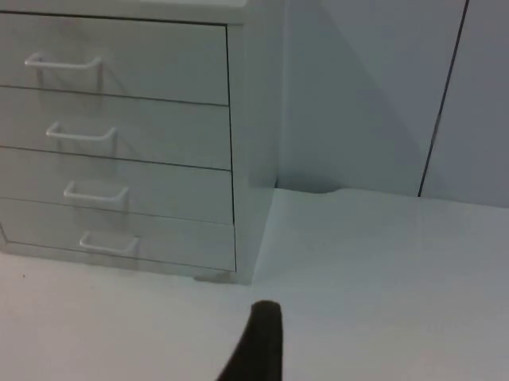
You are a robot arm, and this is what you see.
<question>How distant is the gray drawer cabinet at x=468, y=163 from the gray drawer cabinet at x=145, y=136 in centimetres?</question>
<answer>approximately 47.7 centimetres</answer>
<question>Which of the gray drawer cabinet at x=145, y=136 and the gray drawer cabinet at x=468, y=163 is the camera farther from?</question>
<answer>the gray drawer cabinet at x=468, y=163</answer>
